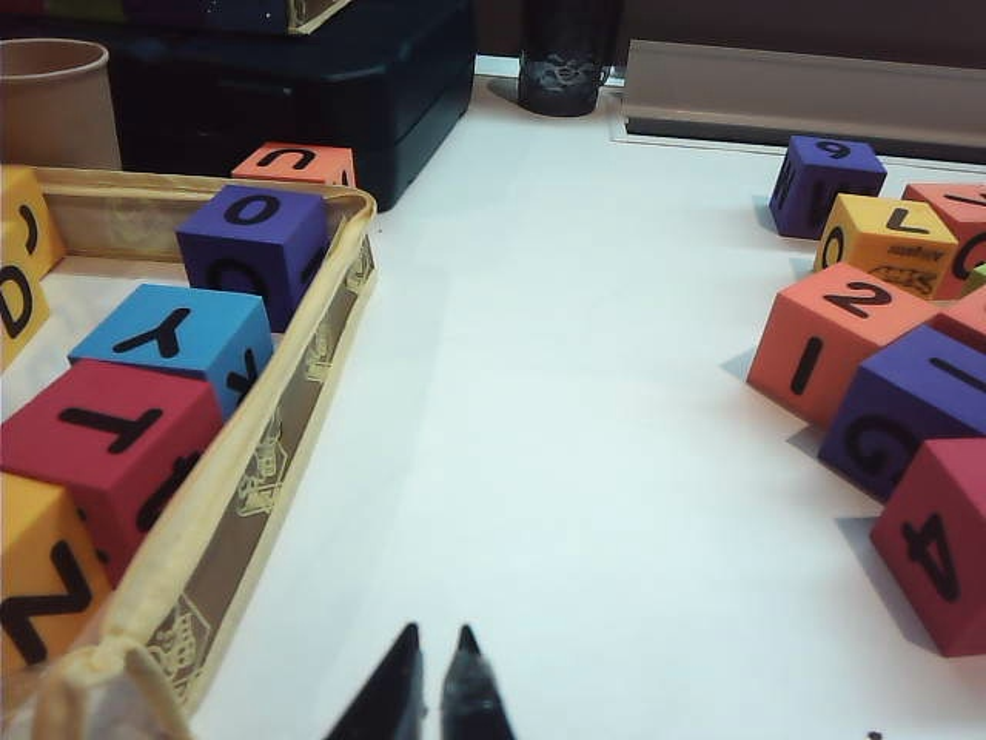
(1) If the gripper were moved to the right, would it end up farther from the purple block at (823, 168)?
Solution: no
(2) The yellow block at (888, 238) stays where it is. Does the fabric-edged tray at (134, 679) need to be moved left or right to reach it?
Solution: right
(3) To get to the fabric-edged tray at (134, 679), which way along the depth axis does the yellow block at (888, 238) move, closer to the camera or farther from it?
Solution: closer
